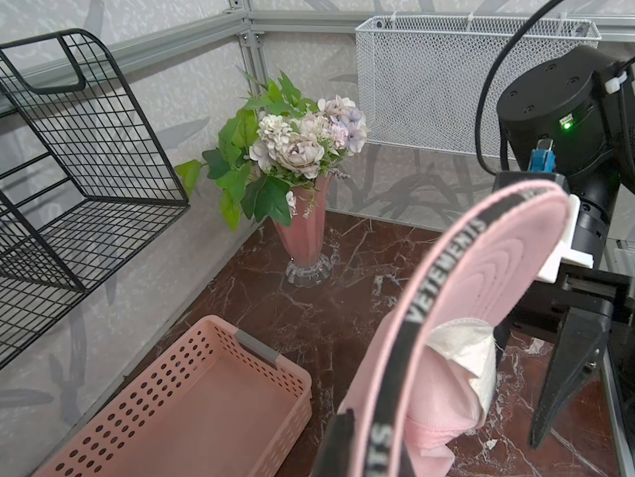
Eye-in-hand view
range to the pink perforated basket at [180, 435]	48.1 centimetres.
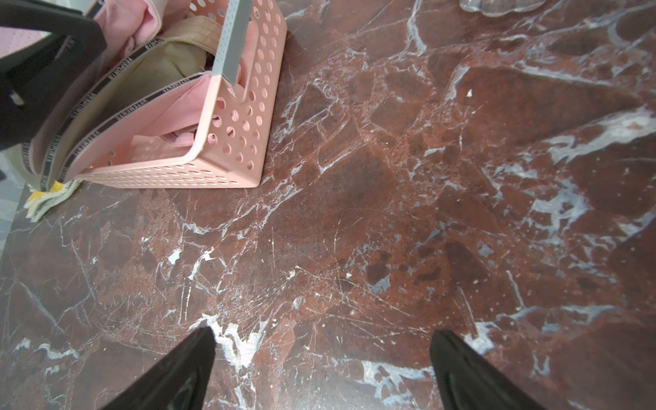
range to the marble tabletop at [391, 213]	17.9 centimetres.
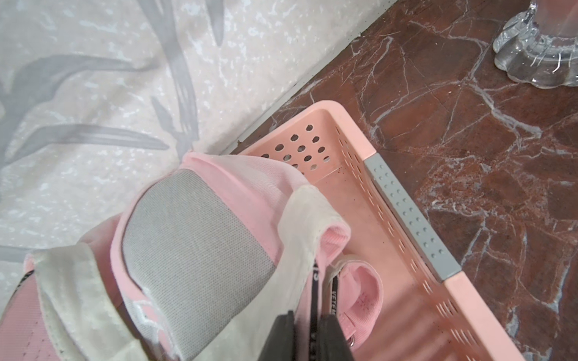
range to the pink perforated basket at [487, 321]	11.0 centimetres.
